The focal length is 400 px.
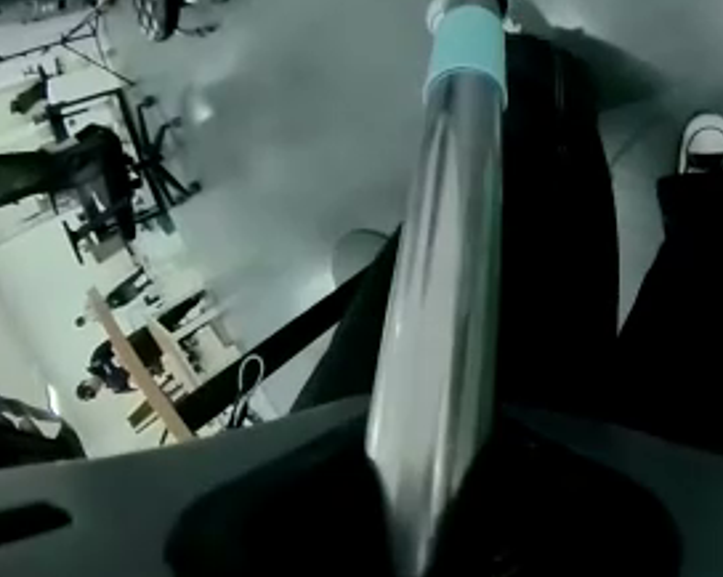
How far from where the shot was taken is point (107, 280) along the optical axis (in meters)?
6.525

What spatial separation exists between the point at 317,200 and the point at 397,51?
2.150 feet

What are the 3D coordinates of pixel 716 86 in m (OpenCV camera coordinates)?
(0.546, -0.289, 0.415)

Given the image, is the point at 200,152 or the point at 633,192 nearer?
the point at 633,192

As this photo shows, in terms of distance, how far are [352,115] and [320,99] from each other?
0.136 m

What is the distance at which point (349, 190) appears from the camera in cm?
121.6

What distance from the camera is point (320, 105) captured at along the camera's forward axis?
43.30 inches

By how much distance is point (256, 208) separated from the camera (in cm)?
177.4

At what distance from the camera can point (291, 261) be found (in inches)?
70.49

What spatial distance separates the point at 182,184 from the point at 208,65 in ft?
3.584

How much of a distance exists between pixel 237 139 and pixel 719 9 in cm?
162.7

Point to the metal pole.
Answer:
(445, 283)

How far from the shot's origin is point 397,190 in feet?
3.484

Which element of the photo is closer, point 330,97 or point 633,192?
point 633,192

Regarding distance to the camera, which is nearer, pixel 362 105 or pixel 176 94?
pixel 362 105

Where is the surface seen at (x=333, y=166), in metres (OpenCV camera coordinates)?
(-0.094, -0.373, 1.211)

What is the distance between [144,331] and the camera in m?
4.144

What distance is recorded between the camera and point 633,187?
2.002ft
